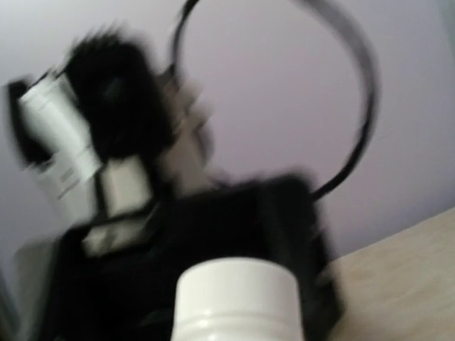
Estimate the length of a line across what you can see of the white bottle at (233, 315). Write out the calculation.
Physical size ≈ 2.7 cm
Endpoints: (175, 315), (300, 315)
Apparent size = 300 - 175 = 125 px
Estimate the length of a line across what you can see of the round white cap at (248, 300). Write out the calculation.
Physical size ≈ 2.7 cm
Endpoints: (176, 299), (299, 302)
Apparent size = √((299 - 176)² + (302 - 299)²) = 123 px
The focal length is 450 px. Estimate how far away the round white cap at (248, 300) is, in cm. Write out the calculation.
Distance from the camera = focal length × physical size / apparent size = 450 × 2.7 / 123 = 9.9 cm
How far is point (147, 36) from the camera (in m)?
0.750
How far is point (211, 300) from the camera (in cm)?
8.8
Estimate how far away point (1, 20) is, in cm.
69.5
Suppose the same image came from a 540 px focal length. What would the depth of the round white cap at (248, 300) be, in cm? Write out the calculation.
Distance from the camera = focal length × physical size / apparent size = 540 × 2.7 / 123 = 11.9 cm
